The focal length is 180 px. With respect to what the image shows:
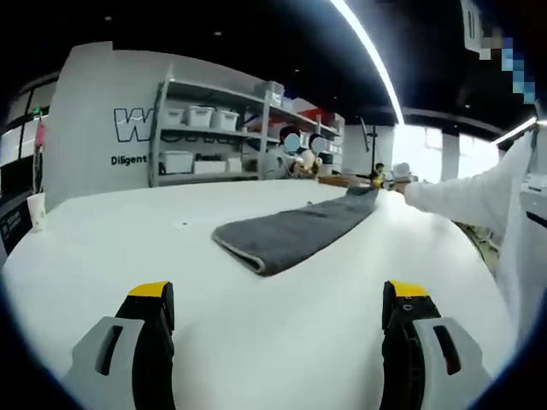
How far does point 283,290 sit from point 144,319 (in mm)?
142

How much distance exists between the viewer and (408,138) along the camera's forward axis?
4.39 metres

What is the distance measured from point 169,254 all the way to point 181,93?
97.90 inches

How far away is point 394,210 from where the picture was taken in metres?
0.61

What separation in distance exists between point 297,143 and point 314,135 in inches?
24.28

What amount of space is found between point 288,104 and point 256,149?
3.332 ft

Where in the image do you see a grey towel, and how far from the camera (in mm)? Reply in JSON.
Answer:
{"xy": [291, 232], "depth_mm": 314}

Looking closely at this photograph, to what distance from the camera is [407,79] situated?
8.012 feet

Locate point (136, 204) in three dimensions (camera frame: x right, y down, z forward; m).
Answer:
(-0.443, -0.001, 0.445)

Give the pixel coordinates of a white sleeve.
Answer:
(462, 196)

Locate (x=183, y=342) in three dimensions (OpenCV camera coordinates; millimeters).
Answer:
(-71, 105, 94)

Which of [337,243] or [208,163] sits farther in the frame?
[208,163]

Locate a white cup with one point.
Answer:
(35, 208)

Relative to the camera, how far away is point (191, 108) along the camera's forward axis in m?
1.66

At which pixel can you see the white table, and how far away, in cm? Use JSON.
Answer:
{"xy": [128, 247], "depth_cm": 20.8}

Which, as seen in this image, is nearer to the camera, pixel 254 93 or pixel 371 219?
pixel 371 219

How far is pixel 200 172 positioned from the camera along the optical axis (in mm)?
2167

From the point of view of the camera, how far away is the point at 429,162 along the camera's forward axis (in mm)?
4002

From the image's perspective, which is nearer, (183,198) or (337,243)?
(337,243)

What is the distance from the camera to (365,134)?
176.8cm

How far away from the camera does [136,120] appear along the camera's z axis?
1635 mm
